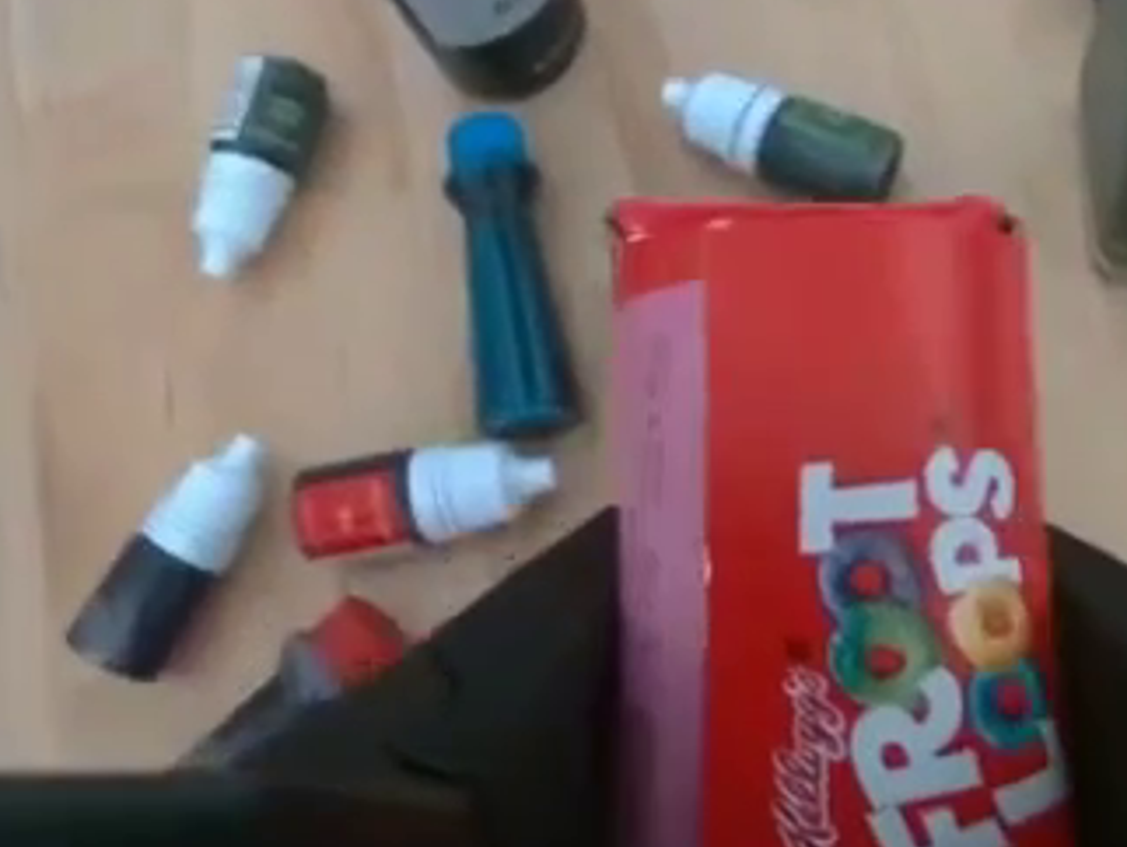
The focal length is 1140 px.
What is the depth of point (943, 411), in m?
0.079
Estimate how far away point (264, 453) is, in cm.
23.2
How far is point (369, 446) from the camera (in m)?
0.229
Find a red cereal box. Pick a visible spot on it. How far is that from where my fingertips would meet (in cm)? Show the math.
Where the fingertips would meet: pixel (841, 551), depth ~ 10.9 cm
Red cereal box: pixel (845, 764), depth ~ 7.4 cm
Forward = object depth - fingertip depth = 7.4 - 10.9 = -3.5 cm
Right of the fingertips ~ -0.3 cm
Down from the fingertips ~ 0.8 cm
Total distance = sqrt(forward**2 + right**2 + down**2) = sqrt((-3.5)**2 + (-0.3)**2 + 0.8**2) = 3.6 cm
